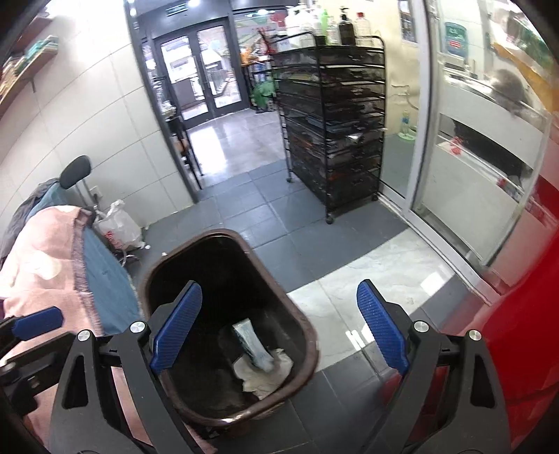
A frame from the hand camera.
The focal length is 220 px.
<question>how far is it the spot at pixel (235,52) to the spot at pixel (214,155)
[1] 5.30 m
[2] 2.51 m
[3] 3.65 m
[4] 7.71 m</question>
<answer>2</answer>
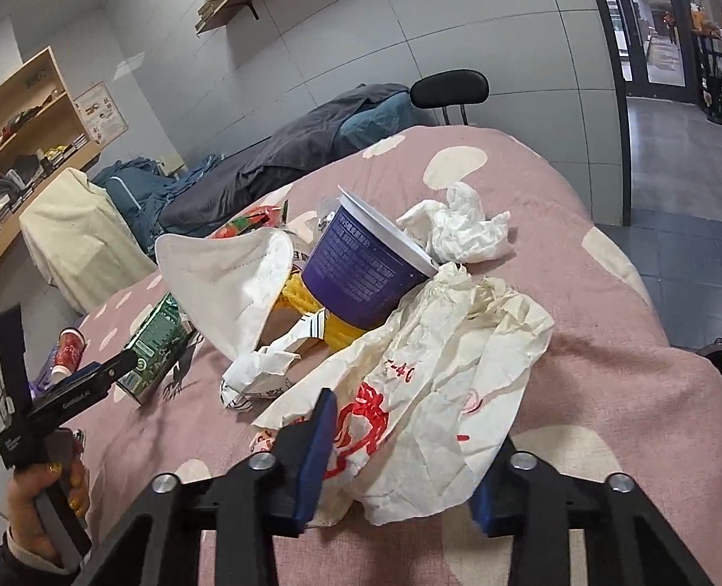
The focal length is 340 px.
<question>how far is it the spot at pixel (321,149) to the spot at pixel (374,246)
[1] 0.40 m
[2] 0.78 m</question>
<answer>2</answer>
